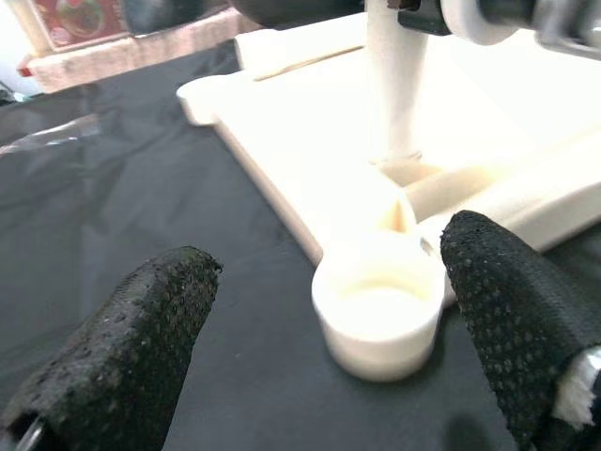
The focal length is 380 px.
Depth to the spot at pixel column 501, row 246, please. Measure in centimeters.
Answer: 7.9 cm, roughly.
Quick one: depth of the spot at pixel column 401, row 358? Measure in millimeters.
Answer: About 165 mm.
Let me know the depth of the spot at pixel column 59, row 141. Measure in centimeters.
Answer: Around 45.8 cm.
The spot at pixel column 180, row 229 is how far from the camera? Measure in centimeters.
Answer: Depth: 29.0 cm.
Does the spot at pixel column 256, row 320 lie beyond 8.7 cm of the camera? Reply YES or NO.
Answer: YES.
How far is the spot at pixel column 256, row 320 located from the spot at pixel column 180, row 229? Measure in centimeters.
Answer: ~11.3 cm
